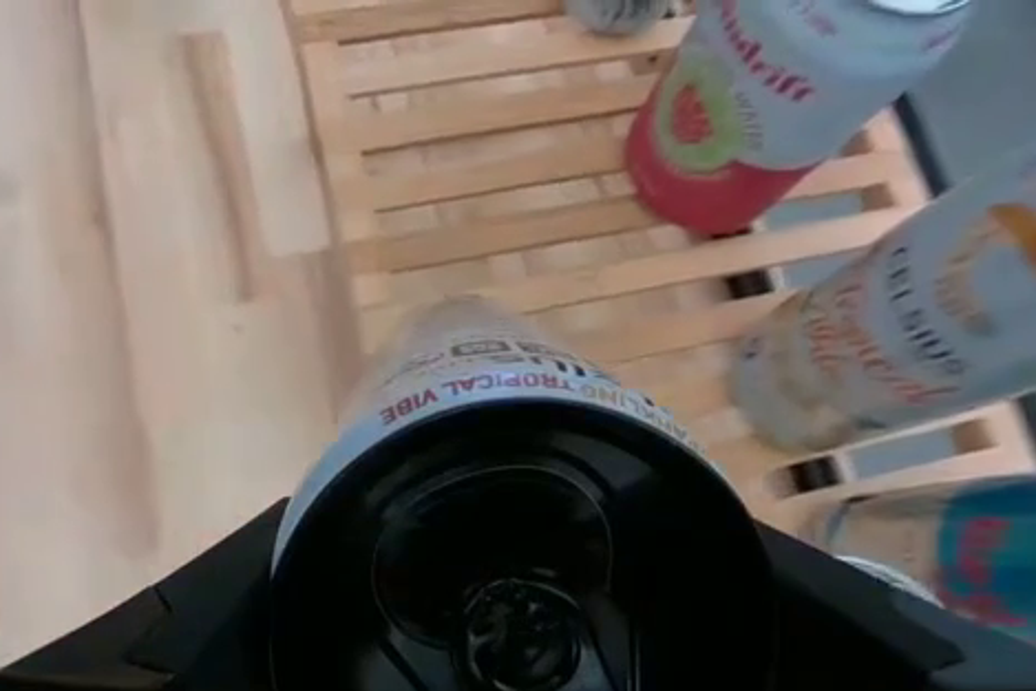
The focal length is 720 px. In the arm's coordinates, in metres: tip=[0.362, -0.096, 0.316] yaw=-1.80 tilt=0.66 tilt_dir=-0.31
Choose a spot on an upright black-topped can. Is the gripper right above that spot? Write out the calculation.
Upright black-topped can: pixel (515, 579)
Going straight down, the gripper lands at: (506, 523)
Error right in the picture: about -0.004 m
Error up in the picture: about -0.010 m
Picture right, in the arm's axes = (cos(yaw), sin(yaw)) = (cos(-1.80), sin(-1.80)) = (-0.227, -0.974)
Picture up, in the arm's axes = (-sin(yaw), cos(yaw)) = (0.974, -0.227)
Move = error right * picture right + error up * picture up = -0.004 * (-0.227, -0.974) + (-0.010) * (0.974, -0.227) = (-0.009, 0.006) m
Target = tip + move = (0.362, -0.096) + (-0.009, 0.006) = (0.353, -0.090) m
Length of the move = sqrt((-0.009)^2 + 0.006^2) = 0.011 m
Lined up (within 0.02 m)? 0.011 < 0.02, so yes
